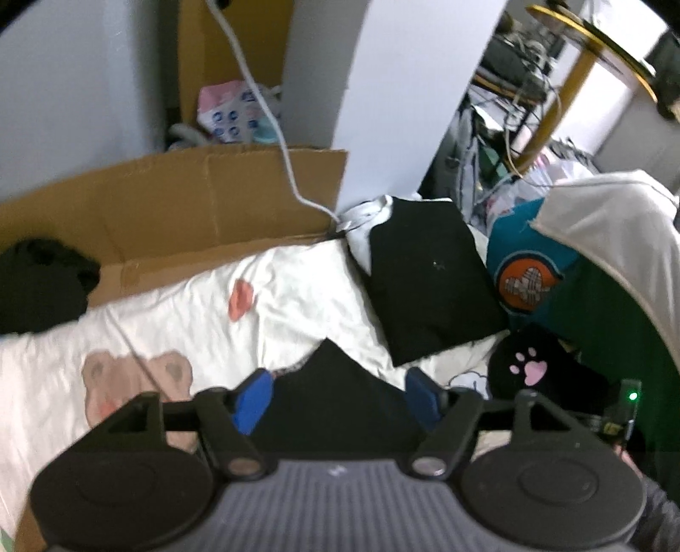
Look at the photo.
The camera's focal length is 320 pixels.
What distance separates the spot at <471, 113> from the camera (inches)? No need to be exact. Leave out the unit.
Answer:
23
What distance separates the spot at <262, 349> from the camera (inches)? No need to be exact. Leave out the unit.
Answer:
19
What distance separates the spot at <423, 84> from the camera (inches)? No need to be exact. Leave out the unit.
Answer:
16
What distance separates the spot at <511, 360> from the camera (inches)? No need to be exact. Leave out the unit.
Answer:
21
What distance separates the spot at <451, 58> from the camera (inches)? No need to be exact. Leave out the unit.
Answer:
15
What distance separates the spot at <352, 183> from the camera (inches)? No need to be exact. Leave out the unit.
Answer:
22
